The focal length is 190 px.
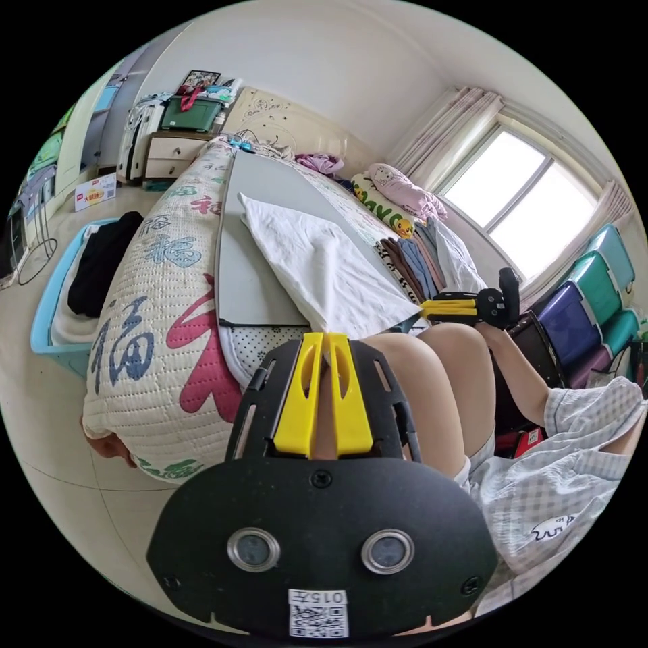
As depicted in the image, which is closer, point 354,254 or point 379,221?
point 354,254

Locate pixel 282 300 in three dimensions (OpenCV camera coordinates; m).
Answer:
(-0.063, -0.043, 0.264)

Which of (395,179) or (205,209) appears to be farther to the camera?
(395,179)

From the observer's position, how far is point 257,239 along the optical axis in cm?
29.5

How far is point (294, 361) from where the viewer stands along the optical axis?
0.316 ft

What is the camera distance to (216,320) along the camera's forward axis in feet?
0.666

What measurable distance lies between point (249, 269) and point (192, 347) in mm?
148

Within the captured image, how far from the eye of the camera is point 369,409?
72 mm

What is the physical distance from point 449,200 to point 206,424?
2.715 m

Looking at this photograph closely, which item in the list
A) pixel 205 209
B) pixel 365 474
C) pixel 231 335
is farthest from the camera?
pixel 205 209

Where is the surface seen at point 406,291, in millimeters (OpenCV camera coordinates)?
(264, -129, 591)

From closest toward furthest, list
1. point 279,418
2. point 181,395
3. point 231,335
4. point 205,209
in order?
point 279,418 → point 181,395 → point 231,335 → point 205,209

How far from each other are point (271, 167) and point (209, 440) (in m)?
1.288

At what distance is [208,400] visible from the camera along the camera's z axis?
0.526 feet

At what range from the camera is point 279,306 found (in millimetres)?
253

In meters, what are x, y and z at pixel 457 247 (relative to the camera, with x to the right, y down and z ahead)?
(0.520, -0.329, 0.606)

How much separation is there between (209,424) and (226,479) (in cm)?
15.9

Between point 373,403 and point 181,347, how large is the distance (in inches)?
7.52

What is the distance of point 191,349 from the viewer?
16.7 cm

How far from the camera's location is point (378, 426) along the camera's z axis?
0.215 ft

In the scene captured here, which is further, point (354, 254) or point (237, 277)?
point (354, 254)

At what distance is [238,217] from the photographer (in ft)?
1.107

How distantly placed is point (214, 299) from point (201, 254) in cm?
9.8
